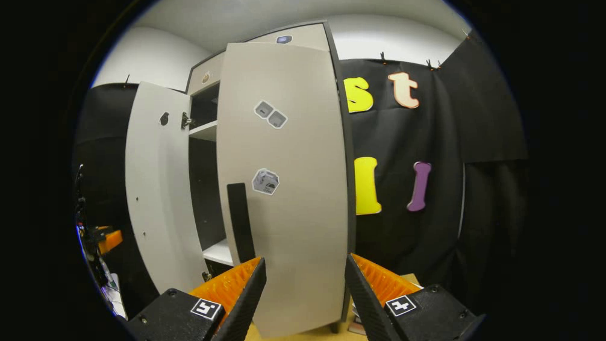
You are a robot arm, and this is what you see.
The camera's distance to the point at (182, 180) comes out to 19.1 inches.
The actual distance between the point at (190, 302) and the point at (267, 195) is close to 11.0 inches.
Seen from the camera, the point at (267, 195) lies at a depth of 13.0 inches.
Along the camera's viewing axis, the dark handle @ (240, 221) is 11.4 inches out.
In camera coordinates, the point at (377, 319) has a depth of 2.1 inches.
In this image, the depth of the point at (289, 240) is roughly 13.6 inches.
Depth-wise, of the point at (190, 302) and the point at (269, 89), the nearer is the point at (190, 302).
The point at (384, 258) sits 33.3 inches from the camera.
